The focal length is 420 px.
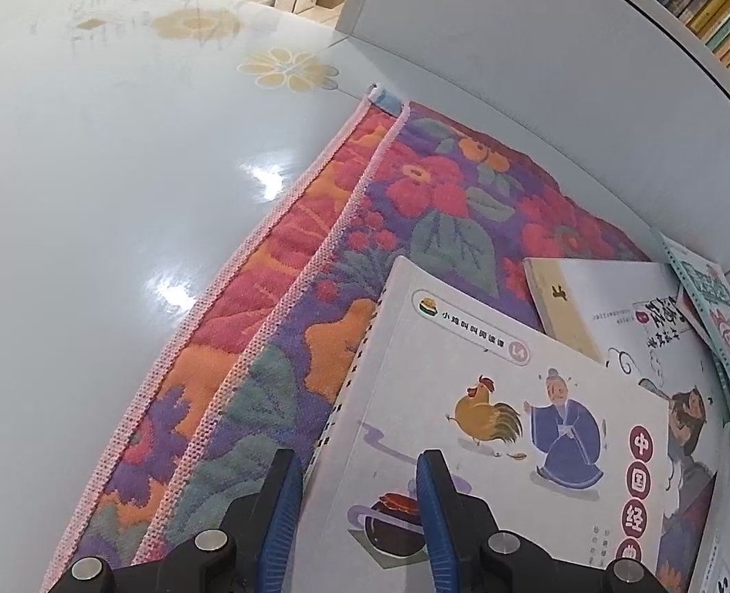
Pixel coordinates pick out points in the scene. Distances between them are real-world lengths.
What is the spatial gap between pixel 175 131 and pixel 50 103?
101 mm

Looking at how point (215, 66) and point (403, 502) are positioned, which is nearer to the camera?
point (403, 502)

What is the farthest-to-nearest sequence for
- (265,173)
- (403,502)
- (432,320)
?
(265,173)
(432,320)
(403,502)

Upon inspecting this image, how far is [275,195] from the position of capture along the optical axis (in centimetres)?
20.0

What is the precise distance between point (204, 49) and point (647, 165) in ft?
1.32

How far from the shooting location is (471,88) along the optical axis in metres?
0.36

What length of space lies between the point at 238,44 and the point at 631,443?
377 millimetres

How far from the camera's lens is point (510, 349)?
0.17 metres

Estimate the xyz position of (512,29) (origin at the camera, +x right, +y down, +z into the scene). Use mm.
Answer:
(126, -236, 298)

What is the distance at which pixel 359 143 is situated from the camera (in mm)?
234

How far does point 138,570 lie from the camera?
0.06m

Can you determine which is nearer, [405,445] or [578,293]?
[405,445]

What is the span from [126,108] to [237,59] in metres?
0.10

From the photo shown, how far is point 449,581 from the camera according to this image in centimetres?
6.8

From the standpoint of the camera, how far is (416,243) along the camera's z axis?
19.4cm

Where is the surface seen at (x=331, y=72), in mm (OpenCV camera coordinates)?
(-25, -177, 298)

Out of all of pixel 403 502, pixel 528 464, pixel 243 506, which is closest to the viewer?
pixel 243 506

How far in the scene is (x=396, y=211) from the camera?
0.662ft

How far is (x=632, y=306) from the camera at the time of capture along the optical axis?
0.23 metres

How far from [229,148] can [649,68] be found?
34.6cm

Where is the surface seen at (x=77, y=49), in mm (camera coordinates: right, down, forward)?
(-222, -207, 234)

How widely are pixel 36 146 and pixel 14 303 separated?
0.11m
